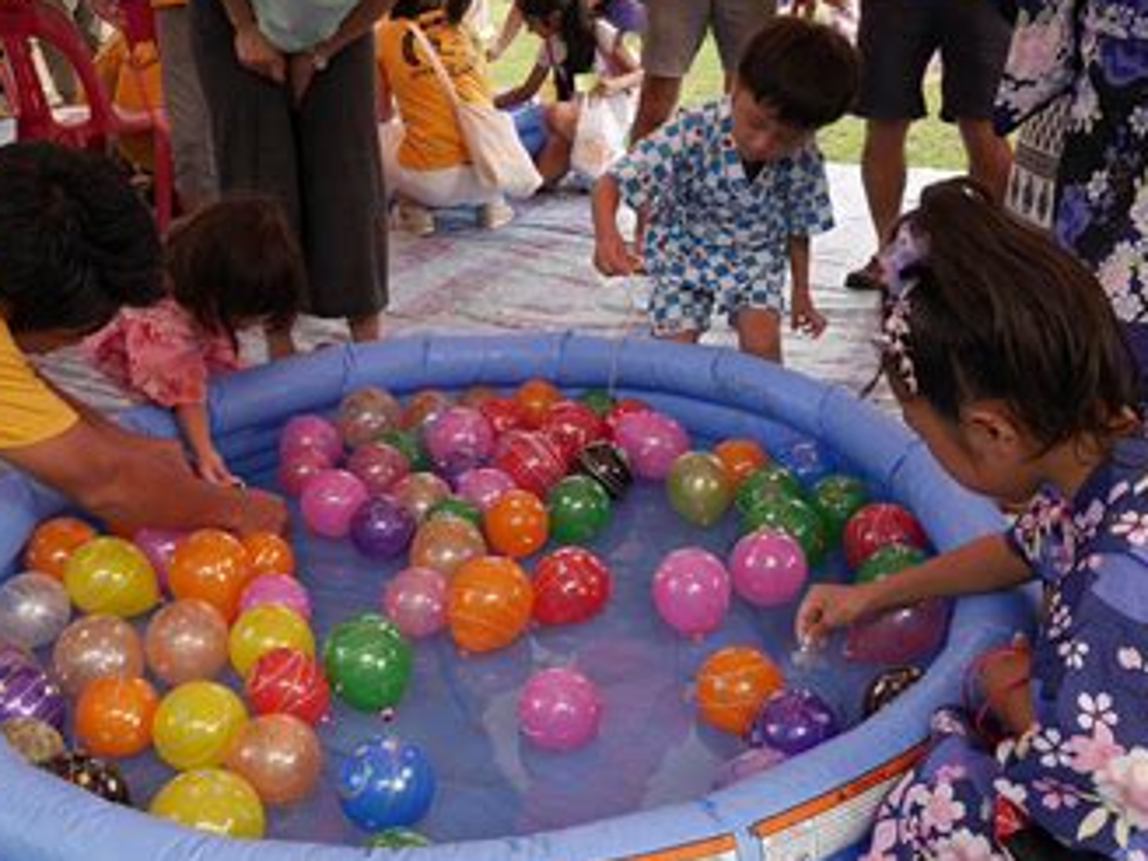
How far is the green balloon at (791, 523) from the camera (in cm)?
252.7
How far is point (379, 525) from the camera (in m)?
2.543
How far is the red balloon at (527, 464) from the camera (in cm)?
274.8
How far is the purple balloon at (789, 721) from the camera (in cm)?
195.5
